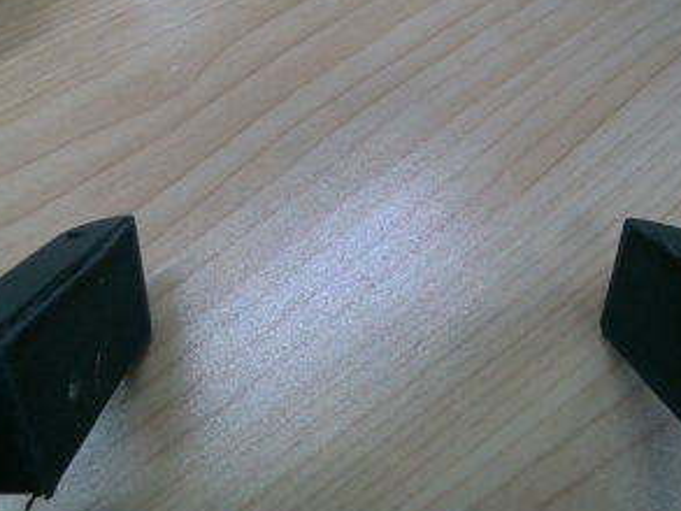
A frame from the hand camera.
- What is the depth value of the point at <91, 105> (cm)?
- 12cm
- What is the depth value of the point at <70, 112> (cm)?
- 12cm
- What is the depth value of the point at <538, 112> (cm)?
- 12cm
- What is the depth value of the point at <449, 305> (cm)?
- 10cm
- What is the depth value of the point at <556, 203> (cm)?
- 11cm
